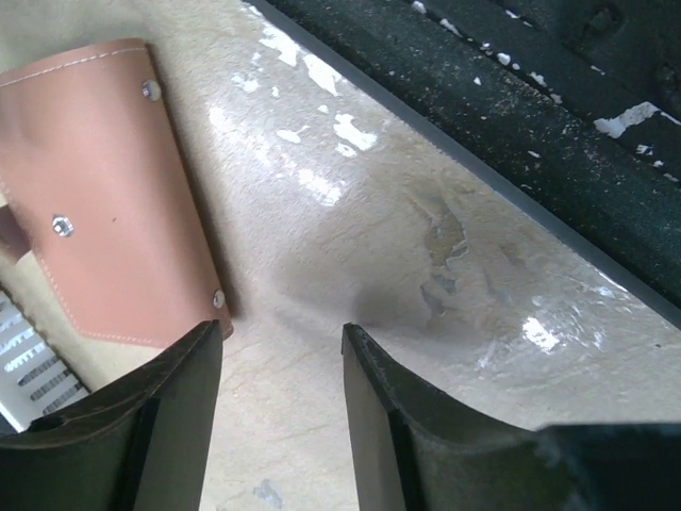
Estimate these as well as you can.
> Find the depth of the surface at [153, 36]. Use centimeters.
Close to 14.0 centimeters.
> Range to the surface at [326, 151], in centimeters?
Roughly 13.5 centimeters from the viewpoint.
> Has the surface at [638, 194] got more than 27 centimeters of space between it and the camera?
no
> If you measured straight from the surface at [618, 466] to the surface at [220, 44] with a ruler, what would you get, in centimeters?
Just about 13.8 centimeters.
